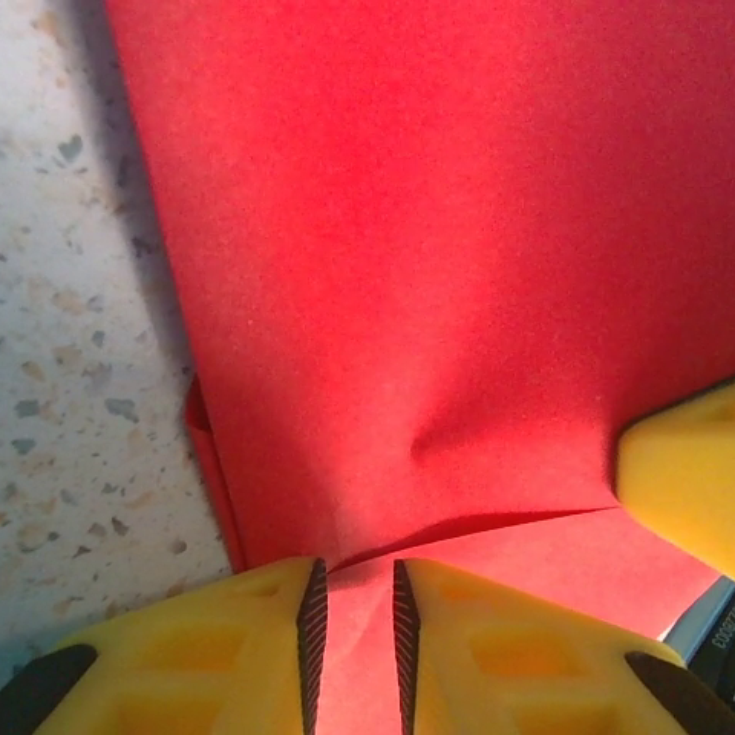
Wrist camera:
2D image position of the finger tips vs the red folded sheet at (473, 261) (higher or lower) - Lower
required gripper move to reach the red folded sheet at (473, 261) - Right by 1.5 cm / up by 4.9 cm / forward by 1.1 cm
